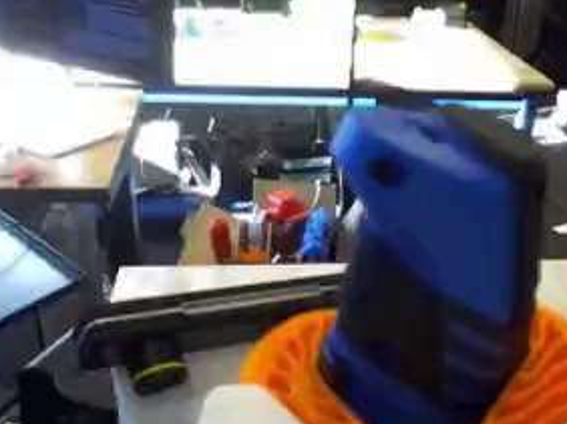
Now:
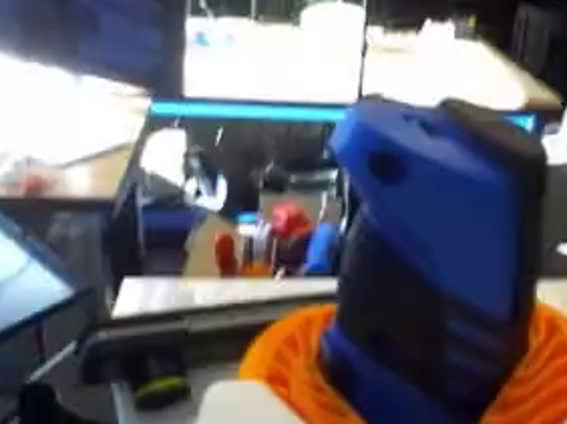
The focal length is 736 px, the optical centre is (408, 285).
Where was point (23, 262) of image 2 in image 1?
[18, 252]
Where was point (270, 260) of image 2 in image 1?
[266, 245]
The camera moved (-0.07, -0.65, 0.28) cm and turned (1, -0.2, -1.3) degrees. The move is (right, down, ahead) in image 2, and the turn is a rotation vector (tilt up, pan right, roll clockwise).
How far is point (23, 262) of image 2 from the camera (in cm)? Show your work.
In image 1: (18, 252)
Lens distortion: small
Without the rotation = (18, 252) rotated by (-1, 0.2, 1.3) degrees = (22, 256)
Parallax in y = 256 − 262 = -6 px, too small to triangulate
Depth ≈ 87.0 cm
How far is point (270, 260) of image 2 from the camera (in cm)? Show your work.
In image 1: (266, 245)
Lens distortion: small
Without the rotation = (266, 245) rotated by (-1, 0.2, 1.3) degrees = (270, 255)
Parallax in y = 255 − 260 = -5 px, too small to triangulate
Depth ≈ 122.1 cm
